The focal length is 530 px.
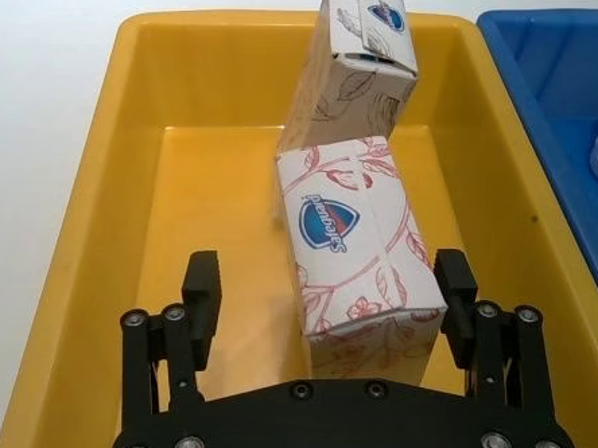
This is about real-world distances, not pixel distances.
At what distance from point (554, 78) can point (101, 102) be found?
0.265m

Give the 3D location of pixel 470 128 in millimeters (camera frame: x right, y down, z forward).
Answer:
(91, -51, 277)

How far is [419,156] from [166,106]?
0.517ft

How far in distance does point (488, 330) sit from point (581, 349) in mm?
58

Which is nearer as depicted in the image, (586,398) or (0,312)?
(586,398)

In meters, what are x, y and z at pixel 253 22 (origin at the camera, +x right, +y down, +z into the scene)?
(-0.024, -0.110, 0.284)

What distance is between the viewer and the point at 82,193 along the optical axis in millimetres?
220

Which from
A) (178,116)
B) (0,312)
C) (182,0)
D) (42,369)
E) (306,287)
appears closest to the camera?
(306,287)

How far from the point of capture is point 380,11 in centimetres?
22.8

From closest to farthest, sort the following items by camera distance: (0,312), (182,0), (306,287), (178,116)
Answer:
(306,287), (0,312), (178,116), (182,0)

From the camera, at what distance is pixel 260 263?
278 millimetres

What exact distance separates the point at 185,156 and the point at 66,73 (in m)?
0.114

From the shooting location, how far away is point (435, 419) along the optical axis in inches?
4.41

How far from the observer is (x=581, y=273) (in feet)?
0.625

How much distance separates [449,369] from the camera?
245 mm

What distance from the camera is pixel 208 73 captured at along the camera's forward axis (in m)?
0.304

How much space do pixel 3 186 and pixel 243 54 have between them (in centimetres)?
15.4

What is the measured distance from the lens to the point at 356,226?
147 mm

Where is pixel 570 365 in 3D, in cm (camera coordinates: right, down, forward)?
(9.6, 5.0, 18.7)

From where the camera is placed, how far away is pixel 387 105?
221 mm

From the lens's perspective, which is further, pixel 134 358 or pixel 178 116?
pixel 178 116

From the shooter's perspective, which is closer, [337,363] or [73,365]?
[337,363]
